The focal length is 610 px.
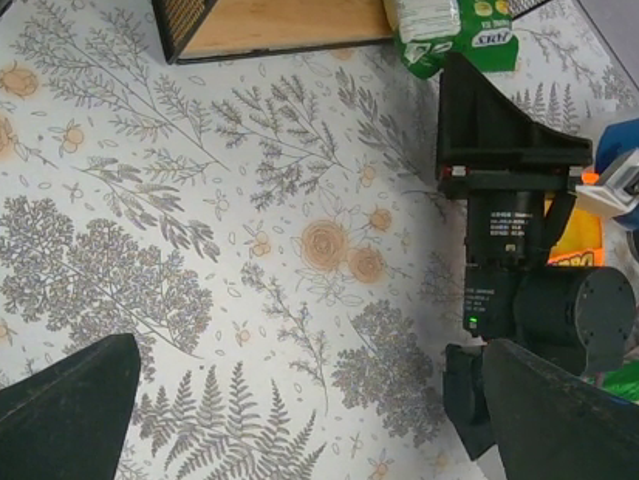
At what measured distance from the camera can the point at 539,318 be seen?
0.40 meters

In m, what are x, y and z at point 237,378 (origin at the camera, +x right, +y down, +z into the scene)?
(-0.059, 0.099, 0.431)

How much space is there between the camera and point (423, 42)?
1.552ft

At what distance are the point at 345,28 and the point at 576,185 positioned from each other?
206mm

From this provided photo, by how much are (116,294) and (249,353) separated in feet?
0.34

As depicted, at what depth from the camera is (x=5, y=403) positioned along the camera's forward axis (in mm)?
96

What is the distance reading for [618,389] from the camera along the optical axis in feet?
1.75

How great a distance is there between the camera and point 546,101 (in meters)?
0.59

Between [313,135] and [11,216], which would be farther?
[313,135]

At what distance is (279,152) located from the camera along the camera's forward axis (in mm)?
456

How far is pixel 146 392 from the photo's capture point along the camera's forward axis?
40.1 centimetres

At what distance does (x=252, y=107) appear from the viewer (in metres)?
0.45

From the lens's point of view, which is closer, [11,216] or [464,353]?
[11,216]

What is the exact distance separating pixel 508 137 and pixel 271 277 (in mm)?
197

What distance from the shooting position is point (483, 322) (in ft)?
1.45

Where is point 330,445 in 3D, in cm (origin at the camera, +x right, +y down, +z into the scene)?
(0.8, 15.9, 46.1)

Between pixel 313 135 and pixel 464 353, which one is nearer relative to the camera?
pixel 464 353

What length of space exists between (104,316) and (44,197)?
0.08 m

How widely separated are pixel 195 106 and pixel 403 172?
177mm

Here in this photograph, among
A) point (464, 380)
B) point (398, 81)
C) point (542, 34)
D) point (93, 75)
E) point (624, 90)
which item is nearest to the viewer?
point (93, 75)

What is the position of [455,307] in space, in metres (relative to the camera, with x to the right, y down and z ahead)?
(0.118, 0.058, 0.524)

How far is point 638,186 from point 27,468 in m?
0.45

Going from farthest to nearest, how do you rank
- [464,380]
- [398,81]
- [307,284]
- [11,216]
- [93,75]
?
[398,81] > [307,284] > [464,380] > [93,75] > [11,216]
